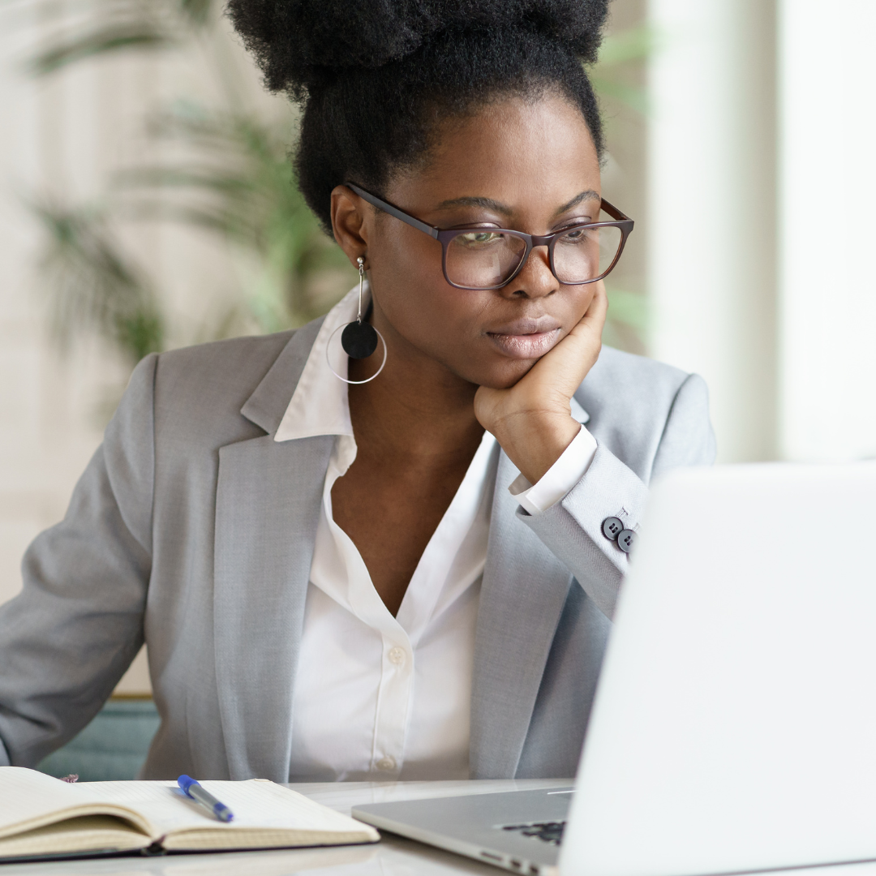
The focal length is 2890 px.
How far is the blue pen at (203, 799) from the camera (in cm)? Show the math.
Edge pixels: (177, 777), (232, 819)
Actual size across the view ≈ 4.2 cm
Apparent size = √((232 − 177)² + (819 − 777)²) = 69 px
Depth = focal length × actual size ÷ apparent size = 2890 × 4.2 ÷ 69 = 175.9 cm
